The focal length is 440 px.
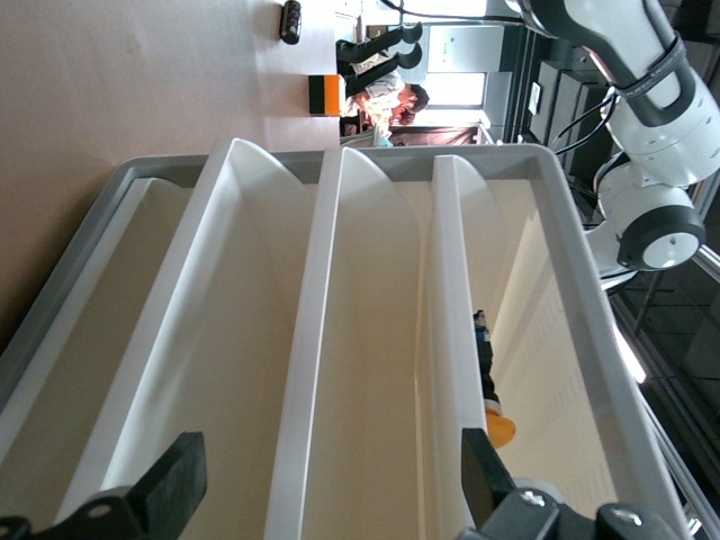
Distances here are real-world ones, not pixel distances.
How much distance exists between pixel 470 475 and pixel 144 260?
0.233 metres

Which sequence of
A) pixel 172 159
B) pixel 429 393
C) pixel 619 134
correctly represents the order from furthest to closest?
pixel 619 134
pixel 172 159
pixel 429 393

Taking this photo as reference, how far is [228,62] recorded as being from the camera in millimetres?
477

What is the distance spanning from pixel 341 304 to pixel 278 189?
0.087 meters

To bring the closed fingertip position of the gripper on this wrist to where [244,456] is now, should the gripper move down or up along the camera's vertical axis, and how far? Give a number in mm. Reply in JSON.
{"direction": "down", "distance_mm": 48}

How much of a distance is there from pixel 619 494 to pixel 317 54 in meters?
1.013

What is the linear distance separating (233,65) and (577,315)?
45.2cm

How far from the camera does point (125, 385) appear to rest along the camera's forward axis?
0.554ft

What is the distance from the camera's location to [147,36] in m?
0.324

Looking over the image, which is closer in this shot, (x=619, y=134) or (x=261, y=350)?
(x=261, y=350)

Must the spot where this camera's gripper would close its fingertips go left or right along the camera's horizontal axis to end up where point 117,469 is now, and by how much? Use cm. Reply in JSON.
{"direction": "left", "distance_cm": 7.8}

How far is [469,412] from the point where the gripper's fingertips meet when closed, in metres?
0.052

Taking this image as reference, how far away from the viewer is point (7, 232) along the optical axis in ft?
0.696

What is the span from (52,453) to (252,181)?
181 mm

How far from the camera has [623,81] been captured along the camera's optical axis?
461 mm

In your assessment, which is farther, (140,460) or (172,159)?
(172,159)

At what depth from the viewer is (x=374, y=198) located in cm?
28.4

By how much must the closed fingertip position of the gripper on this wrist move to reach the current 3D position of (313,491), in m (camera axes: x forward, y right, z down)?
(0.038, -0.013, 0.039)

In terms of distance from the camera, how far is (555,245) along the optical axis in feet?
0.793

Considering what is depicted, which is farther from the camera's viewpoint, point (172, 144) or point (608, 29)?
point (608, 29)

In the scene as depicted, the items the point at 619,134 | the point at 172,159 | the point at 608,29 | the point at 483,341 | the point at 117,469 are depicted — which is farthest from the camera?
the point at 619,134

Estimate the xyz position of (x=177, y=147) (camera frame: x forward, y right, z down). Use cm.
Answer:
(37.1, -16.0, -10.9)

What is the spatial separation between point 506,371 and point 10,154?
323mm

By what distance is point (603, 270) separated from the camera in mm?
650

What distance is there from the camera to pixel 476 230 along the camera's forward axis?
0.975 feet

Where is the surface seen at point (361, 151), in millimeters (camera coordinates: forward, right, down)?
(278, -1, -79)

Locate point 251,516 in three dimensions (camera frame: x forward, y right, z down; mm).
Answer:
(263, -68, 147)
